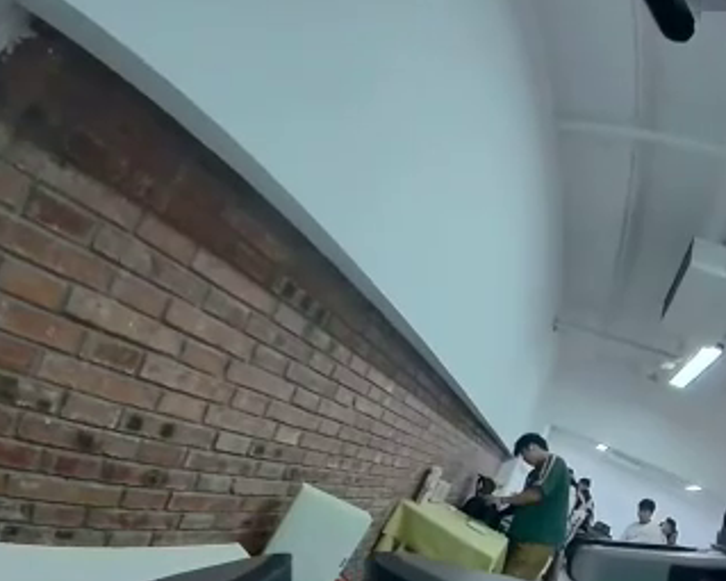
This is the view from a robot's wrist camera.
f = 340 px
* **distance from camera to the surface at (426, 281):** 43.5 in
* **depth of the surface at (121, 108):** 20.0 in
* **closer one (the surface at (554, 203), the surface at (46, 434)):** the surface at (46, 434)
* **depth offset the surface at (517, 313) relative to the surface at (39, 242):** 69.8 in
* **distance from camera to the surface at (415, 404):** 62.0 in
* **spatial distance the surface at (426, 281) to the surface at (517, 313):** 54.1 in
